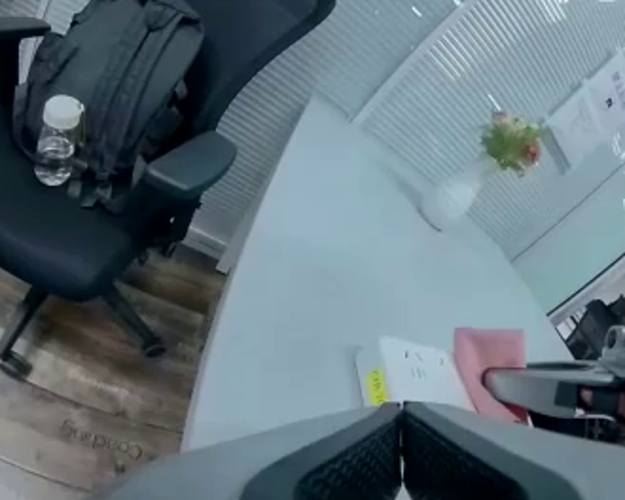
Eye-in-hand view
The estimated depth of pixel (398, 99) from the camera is 84 cm.
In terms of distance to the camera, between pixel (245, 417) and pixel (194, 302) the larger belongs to pixel (194, 302).
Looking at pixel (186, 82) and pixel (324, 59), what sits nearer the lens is pixel (186, 82).
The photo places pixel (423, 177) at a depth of 98 cm.
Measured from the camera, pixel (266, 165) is 99 cm away.
